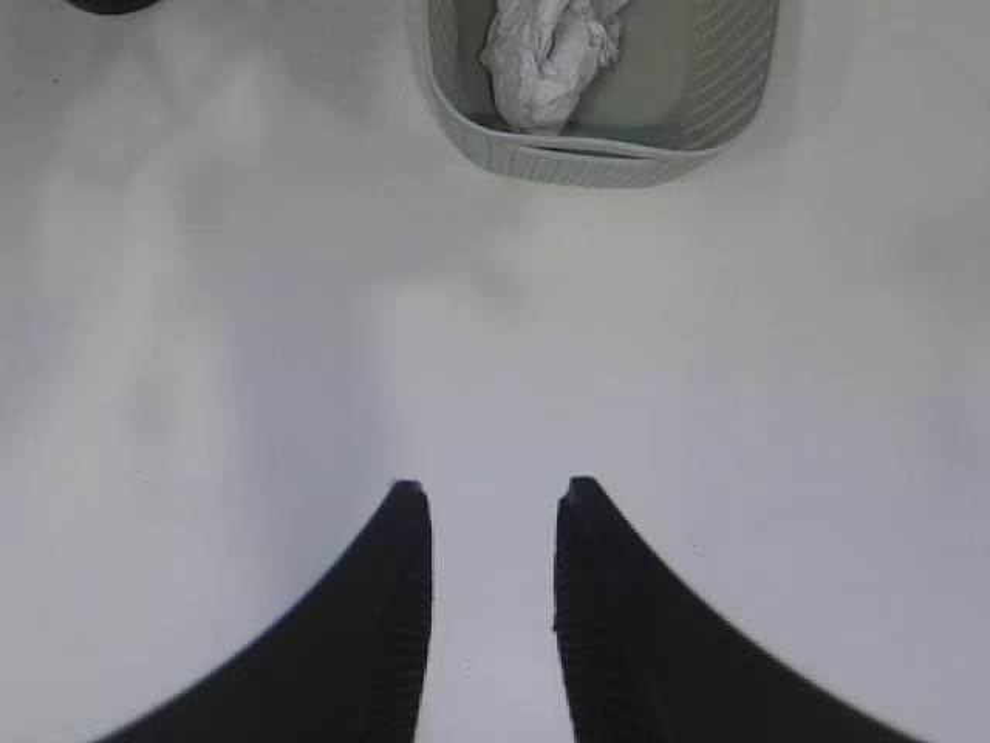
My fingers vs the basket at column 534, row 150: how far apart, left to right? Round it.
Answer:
Right by 1 in
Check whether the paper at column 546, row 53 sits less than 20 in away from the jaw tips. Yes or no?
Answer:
Yes
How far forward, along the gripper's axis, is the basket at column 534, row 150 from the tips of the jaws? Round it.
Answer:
9 in
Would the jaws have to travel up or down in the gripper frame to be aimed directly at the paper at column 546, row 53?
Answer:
Up
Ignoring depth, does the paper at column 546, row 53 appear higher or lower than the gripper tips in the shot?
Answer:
Higher
